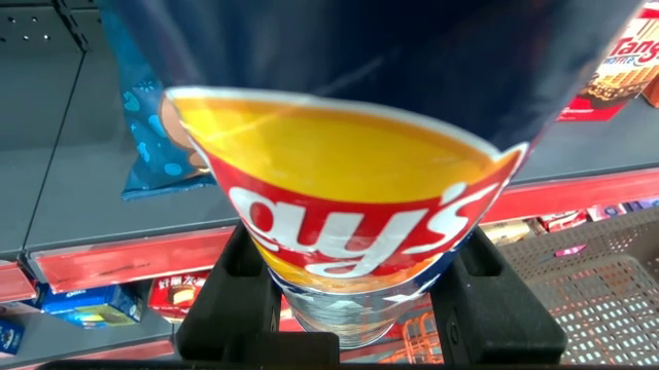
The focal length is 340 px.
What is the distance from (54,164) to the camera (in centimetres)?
33.0

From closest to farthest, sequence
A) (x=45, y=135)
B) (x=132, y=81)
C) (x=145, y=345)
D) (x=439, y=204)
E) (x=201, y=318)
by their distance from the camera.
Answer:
(x=439, y=204), (x=201, y=318), (x=132, y=81), (x=45, y=135), (x=145, y=345)

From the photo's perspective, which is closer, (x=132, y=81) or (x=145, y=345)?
(x=132, y=81)

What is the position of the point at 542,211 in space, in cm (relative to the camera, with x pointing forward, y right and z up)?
(39.7, 25.8, -2.9)

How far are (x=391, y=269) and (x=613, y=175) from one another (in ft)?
1.481

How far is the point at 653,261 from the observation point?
0.445m

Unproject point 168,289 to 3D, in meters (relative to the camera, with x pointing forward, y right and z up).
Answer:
(0.535, -0.249, -0.164)

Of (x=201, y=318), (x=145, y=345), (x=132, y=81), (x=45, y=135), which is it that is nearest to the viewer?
(x=201, y=318)

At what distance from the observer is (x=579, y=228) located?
408 mm

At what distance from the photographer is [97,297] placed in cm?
52.1

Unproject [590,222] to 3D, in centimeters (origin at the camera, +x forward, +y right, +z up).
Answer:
(41.1, 32.8, -4.4)

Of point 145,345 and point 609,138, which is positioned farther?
point 145,345

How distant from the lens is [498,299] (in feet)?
0.247

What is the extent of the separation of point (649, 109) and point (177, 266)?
24.11 inches

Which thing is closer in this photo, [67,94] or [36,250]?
[36,250]

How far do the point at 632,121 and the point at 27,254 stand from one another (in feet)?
2.222

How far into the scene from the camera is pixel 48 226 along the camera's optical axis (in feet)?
0.971

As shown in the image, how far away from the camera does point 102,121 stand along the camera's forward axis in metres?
0.362

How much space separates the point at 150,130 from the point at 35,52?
0.278m

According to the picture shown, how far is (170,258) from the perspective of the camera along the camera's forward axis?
304 millimetres

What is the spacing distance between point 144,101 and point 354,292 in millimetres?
247

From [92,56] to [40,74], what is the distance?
0.059 metres

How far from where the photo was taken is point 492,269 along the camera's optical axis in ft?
0.278
